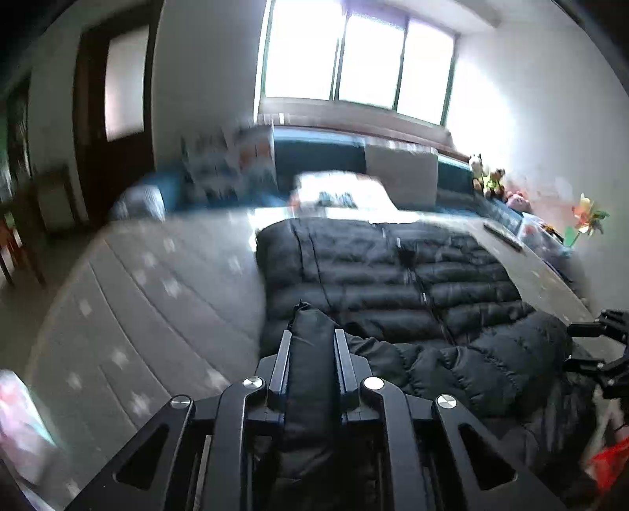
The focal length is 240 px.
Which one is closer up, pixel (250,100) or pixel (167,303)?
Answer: Pixel (167,303) is closer to the camera.
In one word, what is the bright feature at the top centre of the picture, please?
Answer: Window
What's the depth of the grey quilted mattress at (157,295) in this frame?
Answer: Close to 285 mm.
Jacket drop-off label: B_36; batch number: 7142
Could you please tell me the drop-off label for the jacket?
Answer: The drop-off label for the jacket is B_36.
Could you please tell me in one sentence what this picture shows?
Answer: A robot gripper is reaching toward a black puffer jacket laid out on a grey, star-patterned padded surface in a bright room.
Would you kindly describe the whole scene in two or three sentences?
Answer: A black puffer jacket lies on a grey quilted surface with white stars, with dark gripper arms in the foreground. Behind it is a blue seat with cushions beneath a wide, bright window, and some soft toys sit to the right. A dark door with a pale panel stands on the left.
